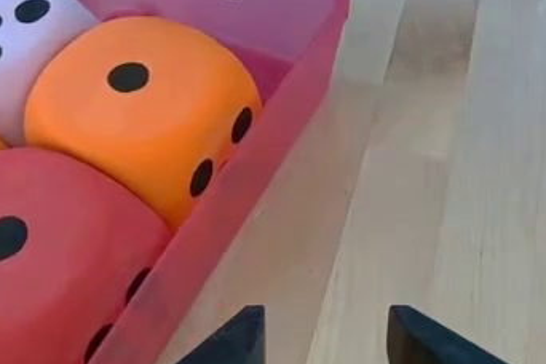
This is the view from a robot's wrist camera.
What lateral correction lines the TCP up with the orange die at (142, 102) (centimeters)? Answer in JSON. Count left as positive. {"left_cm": 6.0}
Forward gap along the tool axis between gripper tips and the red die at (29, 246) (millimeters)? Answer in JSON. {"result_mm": 61}
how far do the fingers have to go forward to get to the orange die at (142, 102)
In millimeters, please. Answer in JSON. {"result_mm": 107}
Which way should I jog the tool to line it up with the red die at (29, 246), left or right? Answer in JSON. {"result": "left"}
